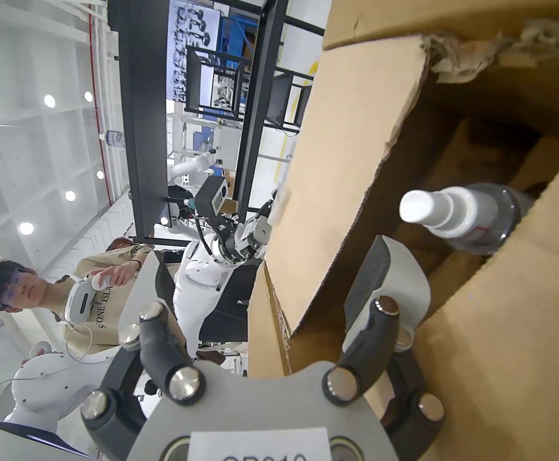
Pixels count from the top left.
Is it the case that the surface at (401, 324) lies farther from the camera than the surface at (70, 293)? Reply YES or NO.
NO
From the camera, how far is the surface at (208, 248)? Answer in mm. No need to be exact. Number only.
398
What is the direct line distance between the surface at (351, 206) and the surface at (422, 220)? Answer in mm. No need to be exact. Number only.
37
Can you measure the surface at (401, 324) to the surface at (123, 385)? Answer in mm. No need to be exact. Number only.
99
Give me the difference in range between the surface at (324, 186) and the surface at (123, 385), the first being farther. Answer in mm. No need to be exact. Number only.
89
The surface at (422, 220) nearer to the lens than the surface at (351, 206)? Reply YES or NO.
YES
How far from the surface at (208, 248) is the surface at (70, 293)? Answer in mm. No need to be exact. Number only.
640
